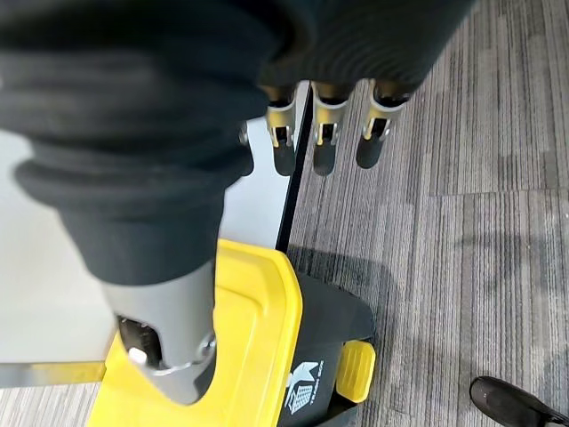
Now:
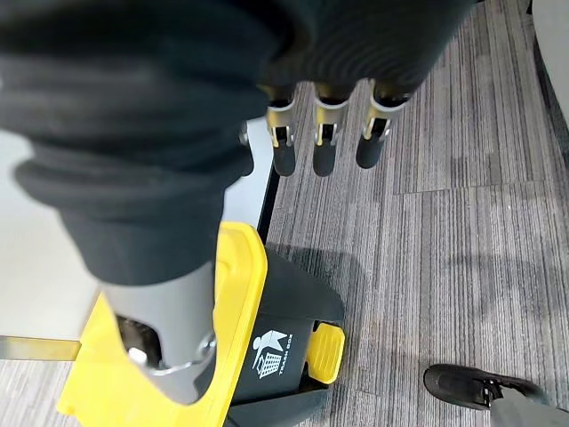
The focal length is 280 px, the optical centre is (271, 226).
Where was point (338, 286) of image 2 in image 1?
[367, 296]
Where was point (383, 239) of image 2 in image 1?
[418, 246]
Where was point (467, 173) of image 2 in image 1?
[517, 174]
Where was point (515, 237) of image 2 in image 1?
out of view
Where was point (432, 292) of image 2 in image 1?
[475, 308]
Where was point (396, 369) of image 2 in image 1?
[433, 389]
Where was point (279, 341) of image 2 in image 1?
[311, 371]
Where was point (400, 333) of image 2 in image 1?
[437, 351]
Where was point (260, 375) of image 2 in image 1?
[292, 411]
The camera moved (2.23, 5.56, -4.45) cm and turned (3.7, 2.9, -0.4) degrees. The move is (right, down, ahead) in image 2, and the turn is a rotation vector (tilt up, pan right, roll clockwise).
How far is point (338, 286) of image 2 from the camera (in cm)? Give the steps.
Match in image 1: (367, 296)
Lens distortion: small
With the camera's turn undone = (367, 296) rotated by (-3.7, -2.9, 0.4) degrees = (352, 315)
Parallax in y = 315 - 286 = 29 px
Pixels from centre = 315 - 226 = 89 px
Depth = (focal length * move down - pixels from centre * move ahead) / parallax = (280 * 5.56 - 89 * (-4.45)) / 29 = (1556.8 - (-396.05)) / 29 = 1952.85 / 29 = 67.3 cm
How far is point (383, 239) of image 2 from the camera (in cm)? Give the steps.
Match in image 1: (418, 246)
Lens distortion: small
With the camera's turn undone = (418, 246) rotated by (-3.7, -2.9, 0.4) degrees = (401, 265)
Parallax in y = 265 - 239 = 26 px
Pixels from centre = 265 - 226 = 39 px
Depth = (focal length * move down - pixels from centre * move ahead) / parallax = (280 * 5.56 - 39 * (-4.45)) / 26 = (1556.8 - (-173.55)) / 26 = 1730.35 / 26 = 66.6 cm
